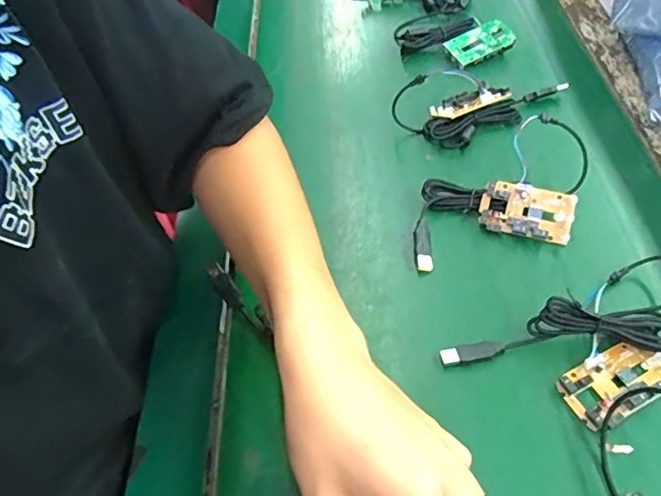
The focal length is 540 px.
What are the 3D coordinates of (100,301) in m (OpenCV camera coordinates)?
(-0.135, 0.031, 0.326)

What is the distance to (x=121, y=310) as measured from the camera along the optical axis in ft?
1.16

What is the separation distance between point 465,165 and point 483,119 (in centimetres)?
5.7

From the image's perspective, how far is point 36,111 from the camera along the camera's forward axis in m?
0.27

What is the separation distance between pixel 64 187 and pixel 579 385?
34.8 centimetres

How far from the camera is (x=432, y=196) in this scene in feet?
1.61

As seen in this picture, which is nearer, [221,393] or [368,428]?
[368,428]

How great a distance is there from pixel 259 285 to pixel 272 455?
4.81 inches

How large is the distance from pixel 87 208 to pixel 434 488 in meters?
0.24

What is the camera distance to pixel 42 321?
277 millimetres

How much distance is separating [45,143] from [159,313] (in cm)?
18.3

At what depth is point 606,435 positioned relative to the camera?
1.141 ft

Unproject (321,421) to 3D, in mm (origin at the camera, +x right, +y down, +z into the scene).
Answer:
(-4, 89, 276)

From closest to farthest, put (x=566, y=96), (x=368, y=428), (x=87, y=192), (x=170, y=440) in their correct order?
1. (x=368, y=428)
2. (x=87, y=192)
3. (x=170, y=440)
4. (x=566, y=96)

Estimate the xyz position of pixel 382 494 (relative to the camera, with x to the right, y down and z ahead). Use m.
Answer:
(0.026, 0.121, 0.263)

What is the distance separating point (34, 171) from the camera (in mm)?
268

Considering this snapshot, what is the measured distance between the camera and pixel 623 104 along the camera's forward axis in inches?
22.46

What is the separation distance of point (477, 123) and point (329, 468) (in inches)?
15.93

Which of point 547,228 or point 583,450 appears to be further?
point 547,228

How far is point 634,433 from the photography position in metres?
0.35

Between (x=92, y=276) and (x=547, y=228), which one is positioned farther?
(x=547, y=228)

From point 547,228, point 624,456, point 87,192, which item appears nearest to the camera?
point 87,192

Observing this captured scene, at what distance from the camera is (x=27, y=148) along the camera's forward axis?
0.26 meters
